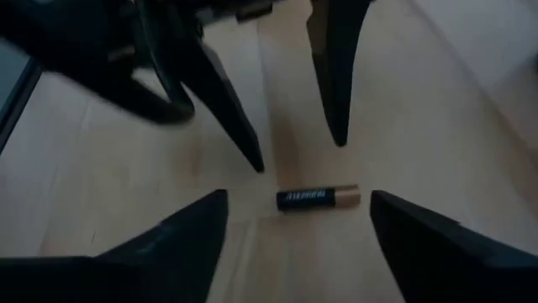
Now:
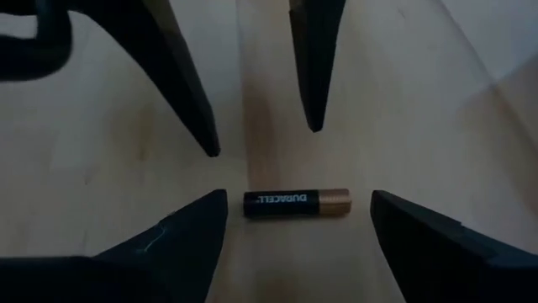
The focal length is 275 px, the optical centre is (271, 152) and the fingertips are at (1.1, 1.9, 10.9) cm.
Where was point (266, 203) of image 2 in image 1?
[293, 199]
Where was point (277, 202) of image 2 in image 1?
[302, 198]
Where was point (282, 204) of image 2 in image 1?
[305, 200]
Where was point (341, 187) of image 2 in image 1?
[354, 183]
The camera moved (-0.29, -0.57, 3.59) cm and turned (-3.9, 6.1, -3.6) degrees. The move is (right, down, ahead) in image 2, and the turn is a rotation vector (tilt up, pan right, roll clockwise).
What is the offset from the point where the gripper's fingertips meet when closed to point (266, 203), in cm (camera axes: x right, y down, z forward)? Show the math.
In image 1: (293, 199)
Lens distortion: small
Without the rotation = (293, 199) rotated by (3.9, -6.1, 3.6) degrees = (261, 180)
Shift in y = 180 − 203 = -23 px
Pixels from centre = 180 − 152 = 28 px
Depth = (focal length × move down − pixels from centre × move ahead) / shift = (275 × (-0.57) − 28 × 3.59) / (-23) = (-156.75 − 100.52) / (-23) = -257.27 / (-23) = 11.2 cm
Right of the camera = (x − centre x) × depth / focal length = (266 − 271) × 11.2 / 275 = -0.2 cm
Down from the camera = (y − centre y) × depth / focal length = (203 − 152) × 11.2 / 275 = 2.1 cm
Offset = (right, down, depth) − fingertips = (-0.2, 2.1, 11.2) − (1.1, 1.9, 10.9) = (-1.3, 0.2, 0.3) cm
Is that point where the fingertips would close? yes
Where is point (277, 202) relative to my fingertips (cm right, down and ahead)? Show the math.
In image 1: (302, 198)
Lens distortion: small
Without the rotation = (302, 198) rotated by (3.9, -6.1, 3.6) degrees = (270, 180)
Shift in y = 180 − 202 = -22 px
Pixels from centre = 180 − 152 = 28 px
Depth = (focal length × move down − pixels from centre × move ahead) / shift = (275 × (-0.57) − 28 × 3.59) / (-22) = (-156.75 − 100.52) / (-22) = -257.27 / (-22) = 11.7 cm
Right of the camera = (x − centre x) × depth / focal length = (277 − 271) × 11.7 / 275 = 0.3 cm
Down from the camera = (y − centre y) × depth / focal length = (202 − 152) × 11.7 / 275 = 2.1 cm
Offset = (right, down, depth) − fingertips = (0.3, 2.1, 11.7) − (1.1, 1.9, 10.9) = (-0.8, 0.2, 0.8) cm
Is that point where the fingertips would close? maybe
